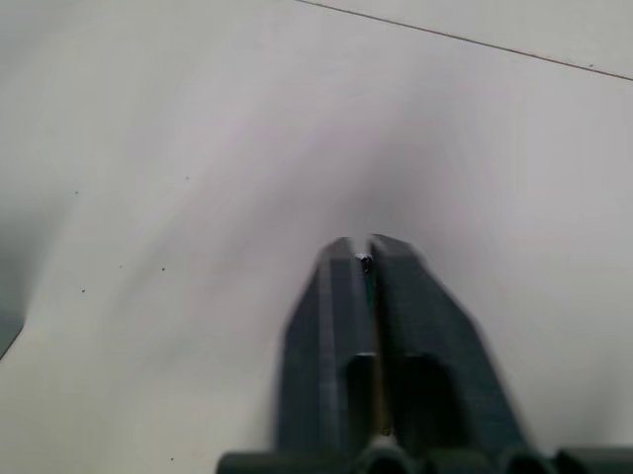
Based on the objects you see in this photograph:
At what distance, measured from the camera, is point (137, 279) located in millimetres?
132

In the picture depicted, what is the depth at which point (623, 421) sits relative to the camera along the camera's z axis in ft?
0.307

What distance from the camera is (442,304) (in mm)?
69

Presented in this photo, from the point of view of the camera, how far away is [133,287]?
0.131m

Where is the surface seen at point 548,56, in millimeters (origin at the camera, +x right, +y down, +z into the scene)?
(105, -79, 171)

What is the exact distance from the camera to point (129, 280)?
132 millimetres

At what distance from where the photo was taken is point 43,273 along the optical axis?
135 millimetres

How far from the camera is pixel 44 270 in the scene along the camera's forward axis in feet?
0.445

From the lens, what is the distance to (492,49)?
0.175 m

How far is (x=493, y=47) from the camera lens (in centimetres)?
17.6
